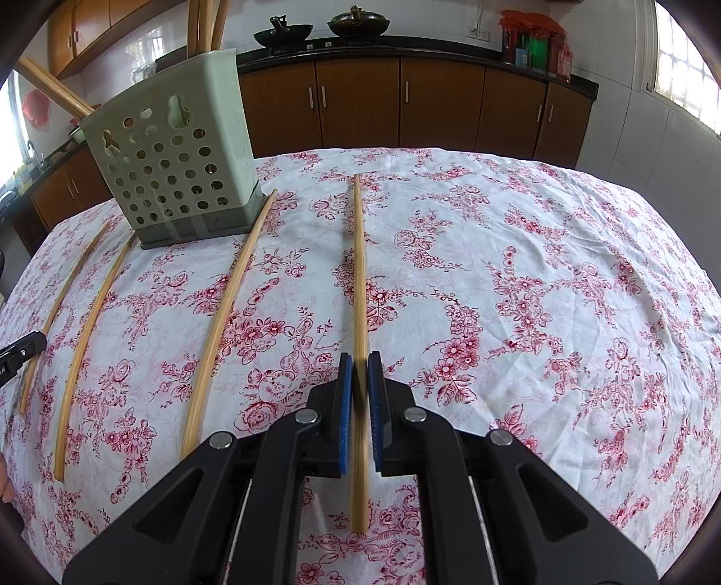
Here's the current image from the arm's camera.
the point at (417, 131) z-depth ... 118 cm
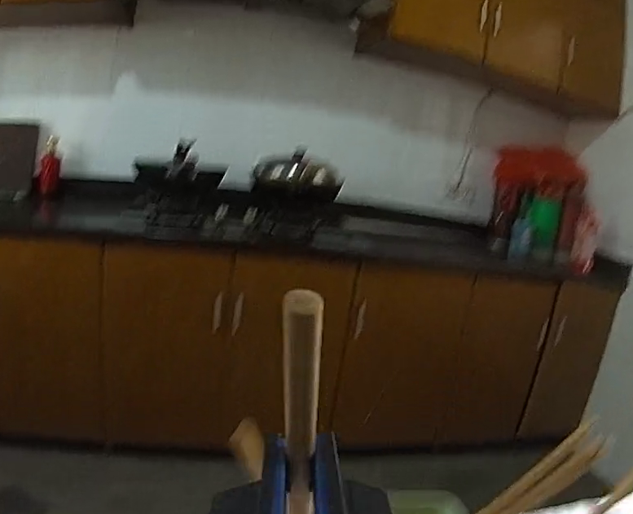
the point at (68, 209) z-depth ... 150 cm
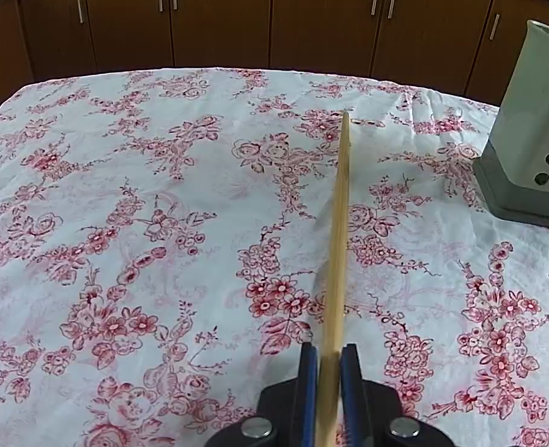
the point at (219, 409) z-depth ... 11 cm
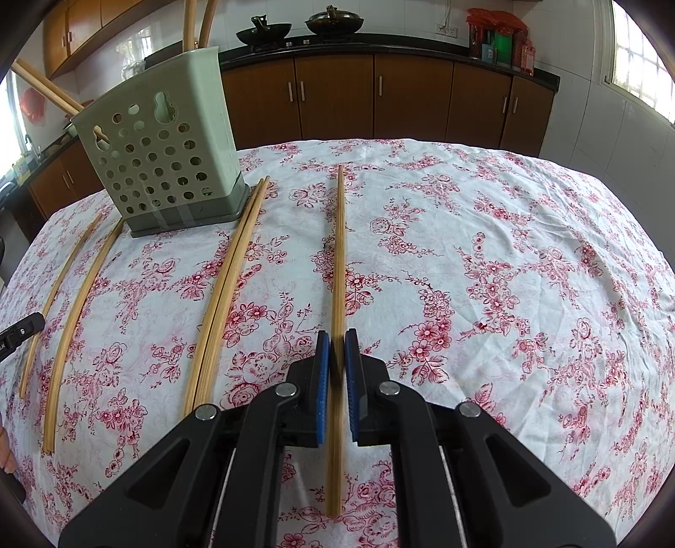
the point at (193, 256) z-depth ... 18 cm
